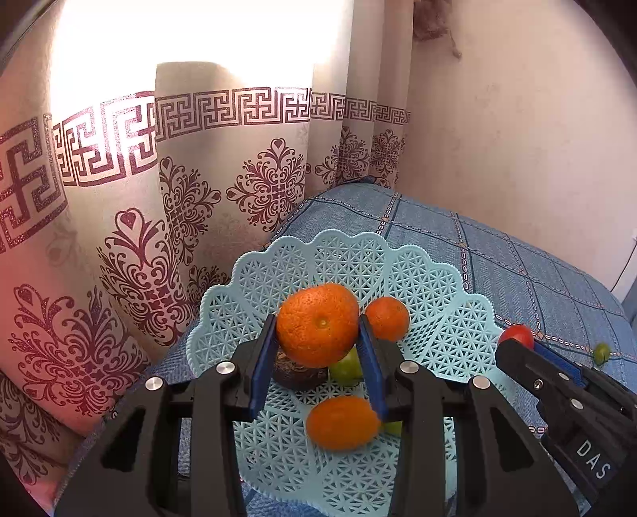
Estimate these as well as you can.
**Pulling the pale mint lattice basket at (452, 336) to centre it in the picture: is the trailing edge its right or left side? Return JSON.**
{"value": "right"}

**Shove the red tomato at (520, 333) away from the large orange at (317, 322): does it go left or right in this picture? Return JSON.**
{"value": "right"}

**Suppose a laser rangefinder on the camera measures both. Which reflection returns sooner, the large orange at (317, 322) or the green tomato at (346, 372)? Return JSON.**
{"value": "the large orange"}

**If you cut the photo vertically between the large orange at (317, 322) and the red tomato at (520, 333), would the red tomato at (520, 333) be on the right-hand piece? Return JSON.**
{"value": "yes"}

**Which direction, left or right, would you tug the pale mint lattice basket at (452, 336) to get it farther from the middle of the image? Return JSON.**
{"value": "right"}

